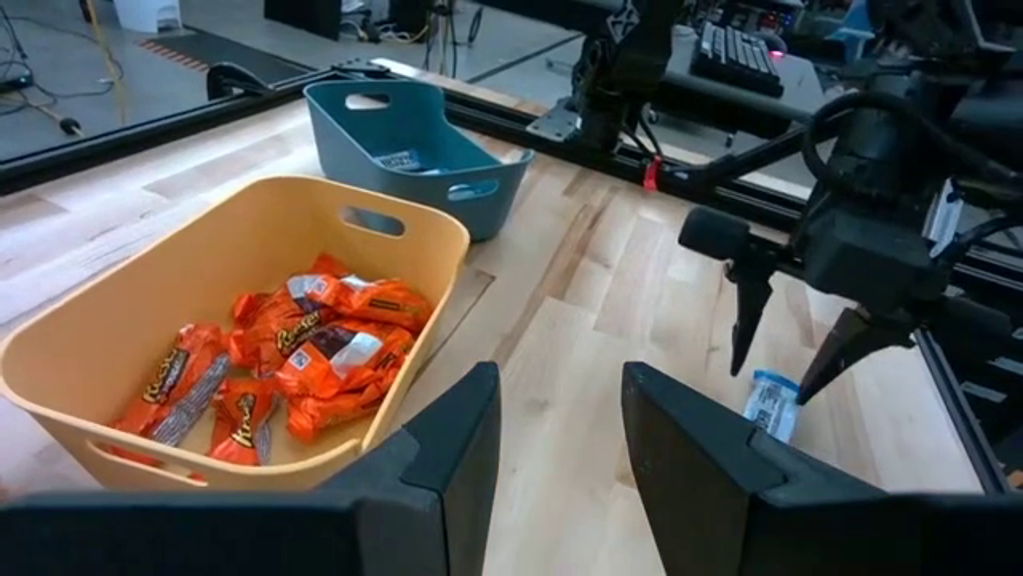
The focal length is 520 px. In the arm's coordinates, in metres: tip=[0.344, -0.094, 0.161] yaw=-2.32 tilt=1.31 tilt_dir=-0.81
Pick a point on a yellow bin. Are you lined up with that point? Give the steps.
Yellow bin: pixel (80, 359)
Spot straight below the gripper: below the image
Gap right in the image ≈ -0.179 m
Gap up in the image ≈ 0.086 m
Image right, in the arm's axes = (cos(yaw), sin(yaw)) = (cos(-2.32), sin(-2.32)) = (-0.681, -0.732)
Image up, in the arm's axes = (-sin(yaw), cos(yaw)) = (0.732, -0.681)
Move = gap right × image right + gap up × image up = -0.179 × (-0.681, -0.732) + 0.086 × (0.732, -0.681) = (0.185, 0.072) m
Target = tip + move = (0.344, -0.094) + (0.185, 0.072) = (0.529, -0.022) m
Distance to move = √(0.185² + 0.072²) = 0.199 m
Lined up (within 0.02 m)? 0.199 ≥ 0.02, so no
